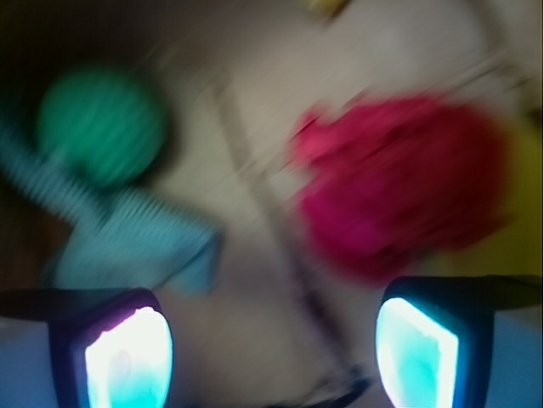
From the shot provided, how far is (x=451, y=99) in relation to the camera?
9.9 cm

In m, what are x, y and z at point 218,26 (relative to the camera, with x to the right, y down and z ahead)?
(-0.017, -0.076, 0.114)

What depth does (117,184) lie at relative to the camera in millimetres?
106

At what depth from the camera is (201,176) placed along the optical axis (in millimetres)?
123

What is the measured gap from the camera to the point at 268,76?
11.4 centimetres

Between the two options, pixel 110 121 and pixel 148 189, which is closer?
pixel 110 121

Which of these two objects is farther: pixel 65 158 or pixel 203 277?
pixel 203 277

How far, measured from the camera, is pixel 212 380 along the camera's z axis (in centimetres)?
13.6

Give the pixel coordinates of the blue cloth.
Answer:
[128, 243]

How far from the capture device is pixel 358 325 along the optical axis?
115 millimetres

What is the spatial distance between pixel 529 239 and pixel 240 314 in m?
0.12

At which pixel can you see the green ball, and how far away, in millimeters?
[99,125], 92 millimeters

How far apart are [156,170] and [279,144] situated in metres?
0.06

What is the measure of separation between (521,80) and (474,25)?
26 mm

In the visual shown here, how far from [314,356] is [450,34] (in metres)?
0.14

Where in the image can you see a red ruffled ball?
[399, 182]

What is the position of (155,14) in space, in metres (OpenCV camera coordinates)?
(-0.042, -0.079, 0.110)

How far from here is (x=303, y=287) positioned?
0.390 ft

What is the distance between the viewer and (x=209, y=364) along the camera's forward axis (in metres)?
0.13
